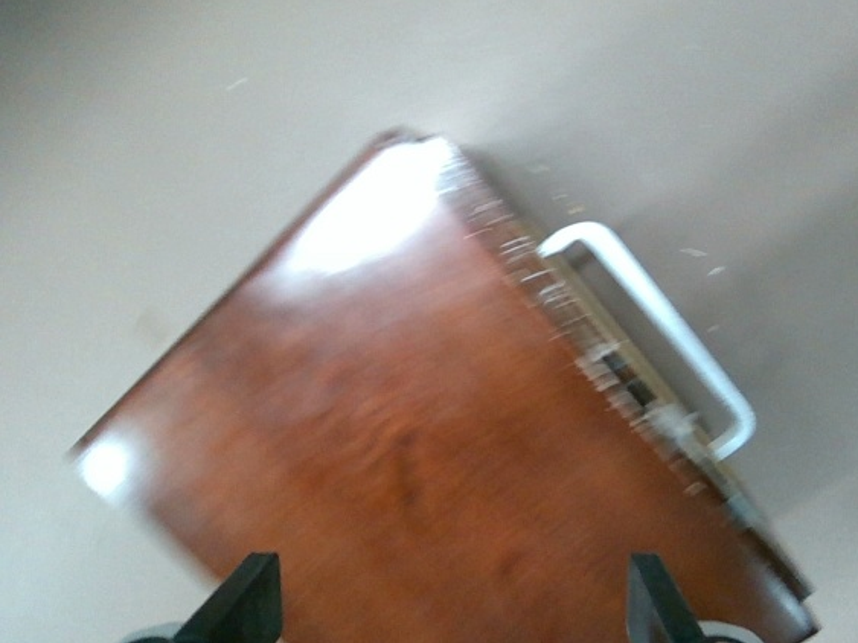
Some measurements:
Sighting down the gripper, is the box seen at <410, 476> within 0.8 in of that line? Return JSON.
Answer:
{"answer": false}
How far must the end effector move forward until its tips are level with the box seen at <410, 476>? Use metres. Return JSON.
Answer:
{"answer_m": 0.147}
